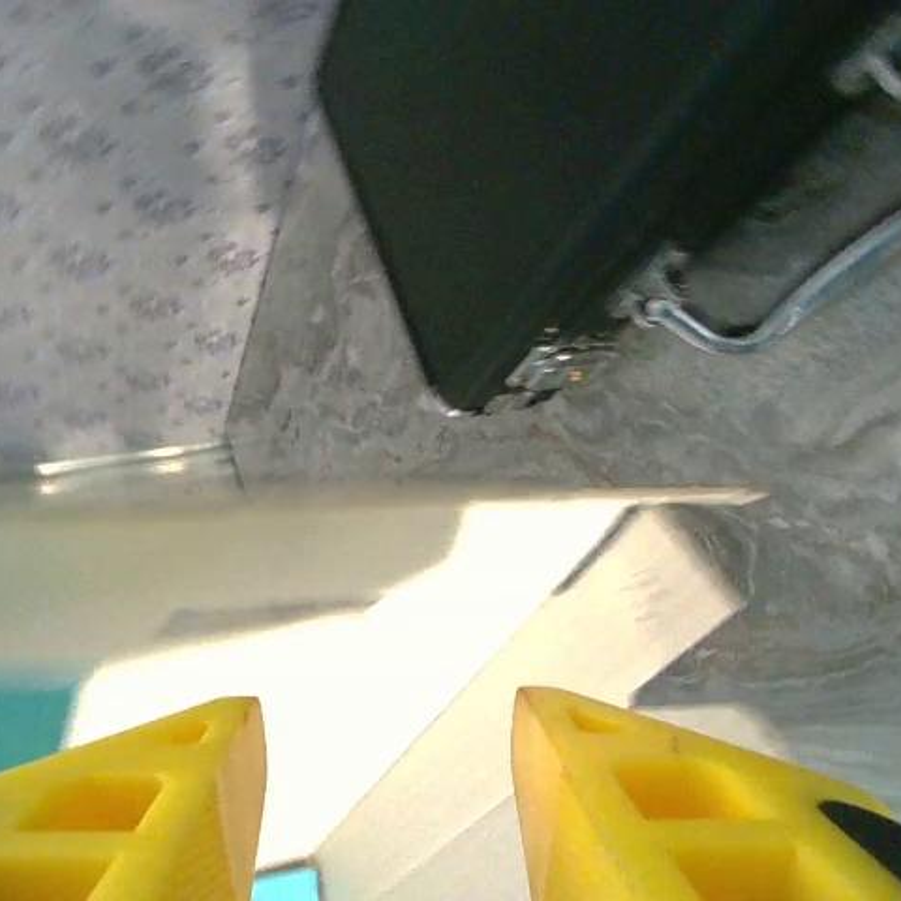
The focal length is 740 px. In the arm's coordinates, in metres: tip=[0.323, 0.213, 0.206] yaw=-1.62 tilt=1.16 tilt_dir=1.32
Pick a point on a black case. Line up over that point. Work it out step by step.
Black case: pixel (567, 169)
Where the gripper would land: right of the picture
Offset right in the picture ≈ -0.120 m
Offset up in the picture ≈ 0.083 m
Picture right, in the arm's axes = (cos(yaw), sin(yaw)) = (cos(-1.62), sin(-1.62)) = (-0.049, -0.999)
Picture up, in the arm's axes = (-sin(yaw), cos(yaw)) = (0.999, -0.049)
Move = offset right × picture right + offset up × picture up = -0.120 × (-0.049, -0.999) + 0.083 × (0.999, -0.049) = (0.089, 0.116) m
Target = tip + move = (0.323, 0.213) + (0.089, 0.116) = (0.412, 0.329) m
Length of the move = √(0.089² + 0.116²) = 0.146 m
Lined up before moving (within 0.02 m)? 0.146 ≥ 0.02, so no
